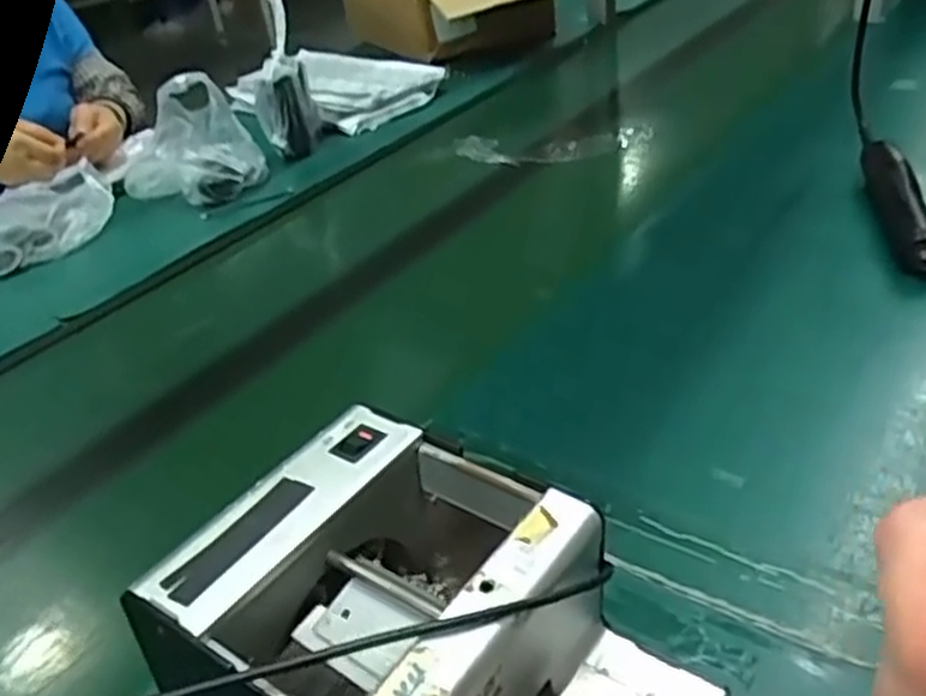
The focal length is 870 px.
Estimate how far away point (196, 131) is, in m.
1.00
